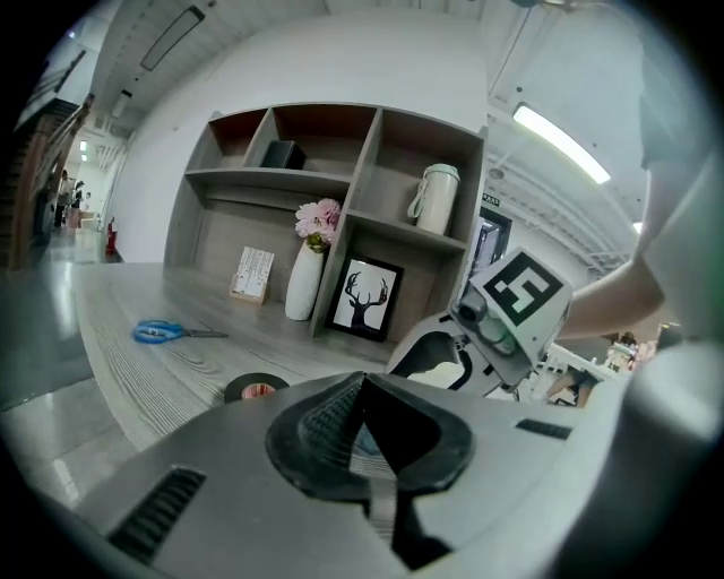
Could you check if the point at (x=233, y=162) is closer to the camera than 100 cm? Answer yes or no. Yes.
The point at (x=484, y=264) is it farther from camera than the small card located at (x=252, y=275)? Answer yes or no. Yes.
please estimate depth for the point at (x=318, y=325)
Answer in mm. Somewhere near 372 mm.
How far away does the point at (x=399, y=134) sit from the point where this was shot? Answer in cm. About 34.6 cm from the camera.
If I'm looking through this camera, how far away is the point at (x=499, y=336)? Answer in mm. 122 mm from the camera.
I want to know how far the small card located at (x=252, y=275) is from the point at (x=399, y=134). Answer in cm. I get 55.1 cm.
